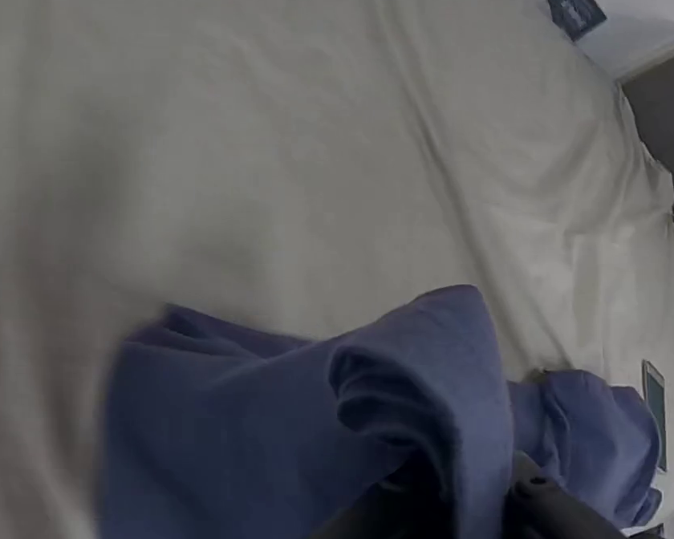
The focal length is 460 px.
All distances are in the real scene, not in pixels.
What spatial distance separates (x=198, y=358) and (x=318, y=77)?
220 millimetres

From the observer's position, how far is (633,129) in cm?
93.1

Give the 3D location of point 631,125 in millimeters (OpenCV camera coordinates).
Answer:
(720, -375, 935)

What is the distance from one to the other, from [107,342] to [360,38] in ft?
1.021

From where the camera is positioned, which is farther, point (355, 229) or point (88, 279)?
point (355, 229)

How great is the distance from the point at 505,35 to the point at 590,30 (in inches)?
27.80

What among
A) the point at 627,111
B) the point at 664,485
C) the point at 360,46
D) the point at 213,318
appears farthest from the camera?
the point at 627,111

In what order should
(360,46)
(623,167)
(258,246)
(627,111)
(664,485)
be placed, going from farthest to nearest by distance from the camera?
(627,111)
(623,167)
(664,485)
(360,46)
(258,246)

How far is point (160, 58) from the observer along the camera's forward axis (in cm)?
24.1

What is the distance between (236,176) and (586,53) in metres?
1.313

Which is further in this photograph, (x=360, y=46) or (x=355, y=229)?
(x=360, y=46)

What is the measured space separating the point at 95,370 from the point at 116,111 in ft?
0.412

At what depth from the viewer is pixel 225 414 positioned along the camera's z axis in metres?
0.174

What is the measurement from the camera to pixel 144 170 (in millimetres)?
219

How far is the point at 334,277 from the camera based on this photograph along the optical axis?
0.271 m

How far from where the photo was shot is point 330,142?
11.92 inches

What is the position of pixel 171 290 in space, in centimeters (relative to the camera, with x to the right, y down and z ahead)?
(-7.9, 1.0, 21.1)

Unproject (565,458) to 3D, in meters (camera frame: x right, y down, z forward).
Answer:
(0.168, 0.150, 0.300)

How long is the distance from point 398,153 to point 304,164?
0.306 ft

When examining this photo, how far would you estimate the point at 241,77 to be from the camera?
0.273 meters

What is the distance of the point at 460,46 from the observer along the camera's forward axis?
1.597 ft

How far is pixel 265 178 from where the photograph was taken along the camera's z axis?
26.3 cm

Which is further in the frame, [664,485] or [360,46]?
[664,485]
